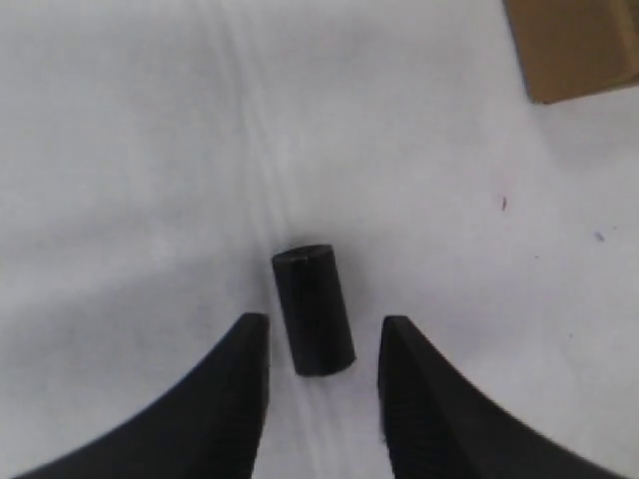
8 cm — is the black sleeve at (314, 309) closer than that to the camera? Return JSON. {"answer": false}
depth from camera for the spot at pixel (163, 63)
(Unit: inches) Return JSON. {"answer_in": 5.2}
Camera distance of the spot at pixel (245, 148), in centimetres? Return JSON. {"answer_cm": 13.9}
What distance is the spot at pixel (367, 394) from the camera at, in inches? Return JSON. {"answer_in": 5.9}
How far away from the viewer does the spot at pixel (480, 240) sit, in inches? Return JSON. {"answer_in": 6.3}
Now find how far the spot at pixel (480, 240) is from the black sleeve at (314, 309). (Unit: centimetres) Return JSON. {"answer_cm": 6.3}
